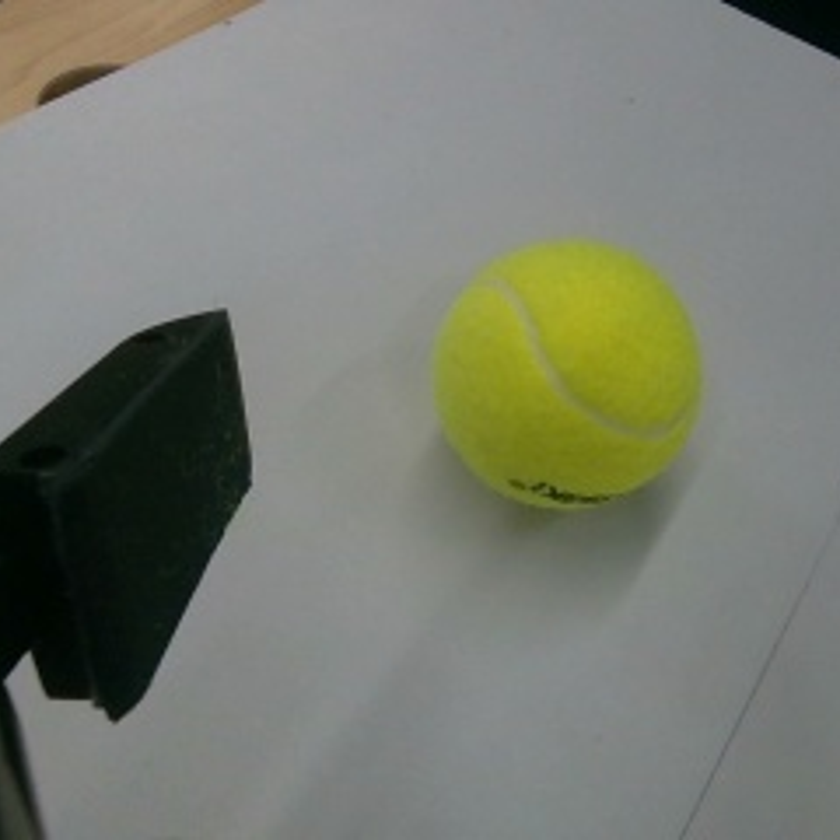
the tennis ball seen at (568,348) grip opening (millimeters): 60
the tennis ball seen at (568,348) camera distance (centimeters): 15.9
